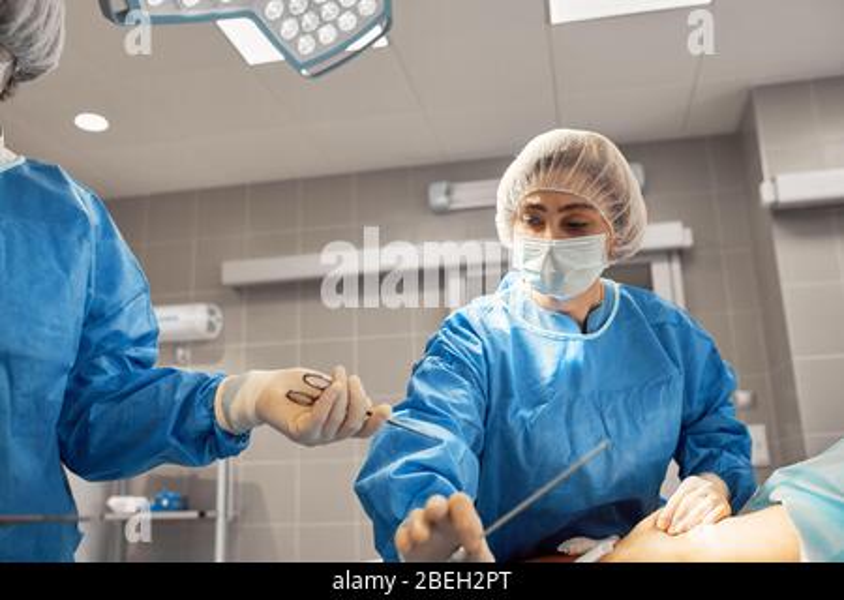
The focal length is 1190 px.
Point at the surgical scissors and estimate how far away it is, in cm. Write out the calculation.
Position in the image: (327, 385)
Edge pixels: (291, 390), (441, 439)
Size in the image = sqrt((441 - 291)**2 + (439 - 390)**2) = 158 px
Actual size ~ 19.3 cm
Depth = focal length * actual size / size in the image = 1190 * 19.3 / 158 = 145.4 cm
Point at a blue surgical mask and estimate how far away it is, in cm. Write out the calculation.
Position in the image: (561, 263)
Edge pixels: (514, 263), (608, 263)
Size in the image = 608 - 514 = 94 px
Actual size ~ 14.8 cm
Depth = focal length * actual size / size in the image = 1190 * 14.8 / 94 = 187.4 cm
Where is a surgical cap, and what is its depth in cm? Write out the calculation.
Position in the image: (576, 179)
Edge pixels: (511, 165), (644, 205)
Size in the image = sqrt((644 - 511)**2 + (205 - 165)**2) = 139 px
Actual size ~ 22.7 cm
Depth = focal length * actual size / size in the image = 1190 * 22.7 / 139 = 194.3 cm
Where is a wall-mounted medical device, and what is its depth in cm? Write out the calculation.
Position in the image: (482, 192)
Edge pixels: (428, 199), (644, 173)
Size in the image = sqrt((644 - 428)**2 + (199 - 173)**2) = 218 px
Actual size ~ 61.6 cm
Depth = focal length * actual size / size in the image = 1190 * 61.6 / 218 = 336.3 cm
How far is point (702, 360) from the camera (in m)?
1.893
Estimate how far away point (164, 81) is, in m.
3.136
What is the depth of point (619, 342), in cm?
187.4
